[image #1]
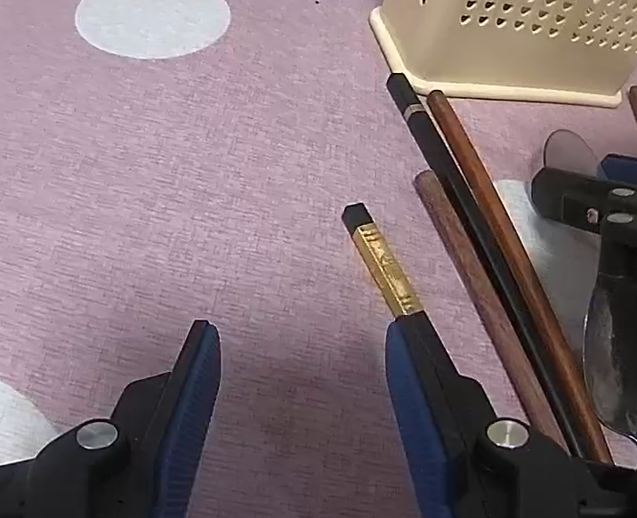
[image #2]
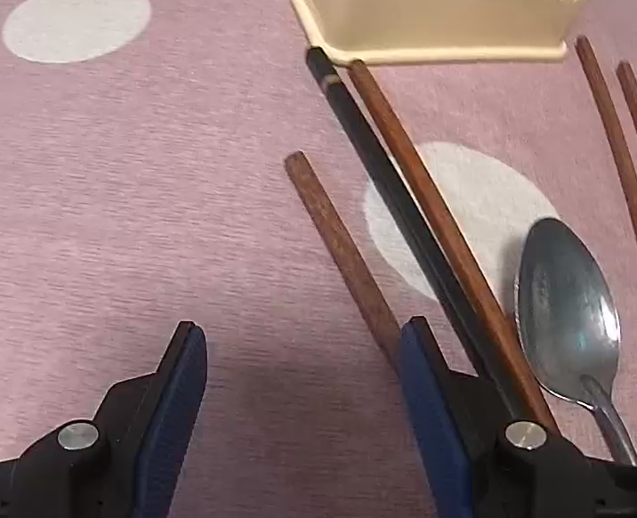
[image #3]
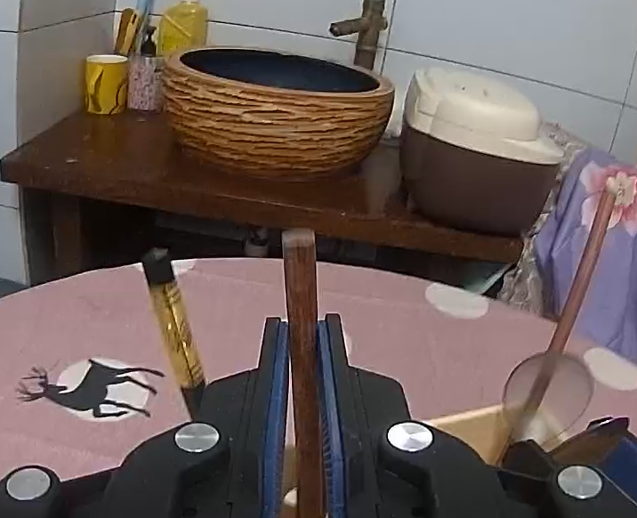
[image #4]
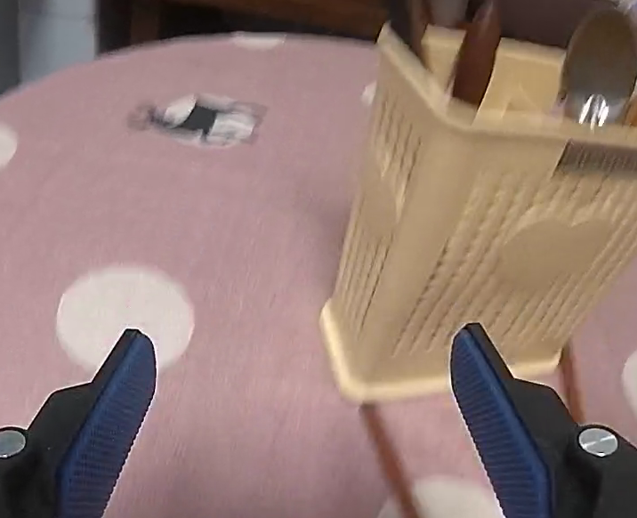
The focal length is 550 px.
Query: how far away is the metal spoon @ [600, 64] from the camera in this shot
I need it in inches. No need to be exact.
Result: 8 in.
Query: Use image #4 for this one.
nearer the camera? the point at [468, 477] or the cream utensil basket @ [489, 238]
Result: The cream utensil basket @ [489, 238].
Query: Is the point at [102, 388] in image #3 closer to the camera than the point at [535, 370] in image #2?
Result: No.
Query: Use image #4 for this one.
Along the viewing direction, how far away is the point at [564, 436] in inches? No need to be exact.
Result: 3 in.
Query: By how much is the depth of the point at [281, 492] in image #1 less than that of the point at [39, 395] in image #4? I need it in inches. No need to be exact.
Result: 4 in.
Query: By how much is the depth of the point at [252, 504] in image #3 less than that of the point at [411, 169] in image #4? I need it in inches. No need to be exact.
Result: 4 in.
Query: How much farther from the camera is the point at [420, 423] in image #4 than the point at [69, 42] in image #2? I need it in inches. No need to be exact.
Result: 2 in.
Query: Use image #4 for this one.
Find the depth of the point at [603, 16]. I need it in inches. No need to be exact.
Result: 8 in.
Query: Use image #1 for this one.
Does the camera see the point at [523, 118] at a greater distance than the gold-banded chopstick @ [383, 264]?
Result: Yes.
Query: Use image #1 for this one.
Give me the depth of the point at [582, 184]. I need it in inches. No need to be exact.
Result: 6 in.
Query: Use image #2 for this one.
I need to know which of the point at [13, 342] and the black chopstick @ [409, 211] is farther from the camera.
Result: The black chopstick @ [409, 211].
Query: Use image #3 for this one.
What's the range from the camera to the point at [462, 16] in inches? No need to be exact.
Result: 41 in.
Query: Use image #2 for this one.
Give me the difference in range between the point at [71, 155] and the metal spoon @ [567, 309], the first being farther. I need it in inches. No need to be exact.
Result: 1 in.
